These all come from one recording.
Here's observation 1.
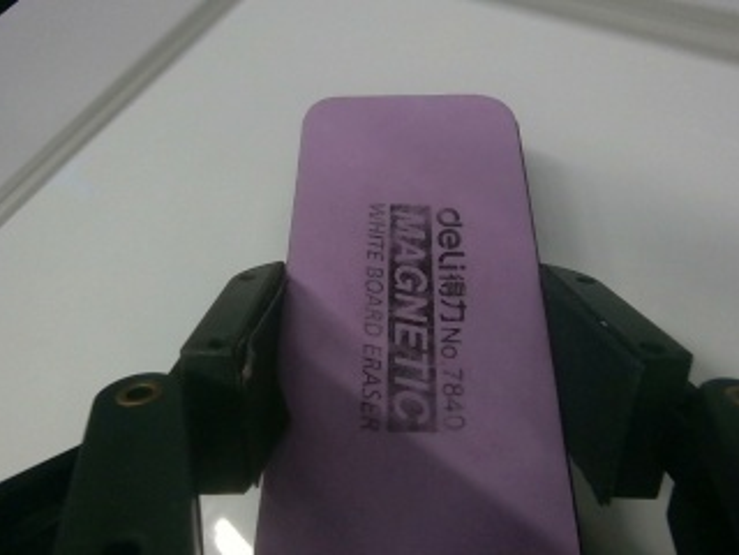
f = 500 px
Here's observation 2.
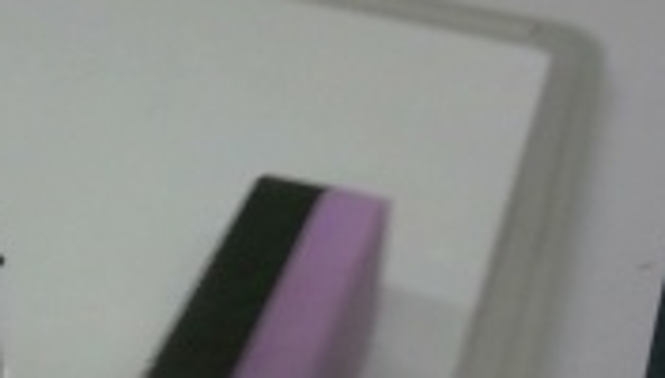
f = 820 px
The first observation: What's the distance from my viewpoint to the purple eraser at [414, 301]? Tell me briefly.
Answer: Close to 84 mm.
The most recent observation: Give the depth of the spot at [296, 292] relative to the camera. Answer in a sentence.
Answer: The camera is 153 mm from the spot at [296, 292].
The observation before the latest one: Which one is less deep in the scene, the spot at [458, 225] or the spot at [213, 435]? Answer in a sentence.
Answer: The spot at [213, 435] is closest.
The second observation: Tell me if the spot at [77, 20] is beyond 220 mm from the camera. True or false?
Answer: True
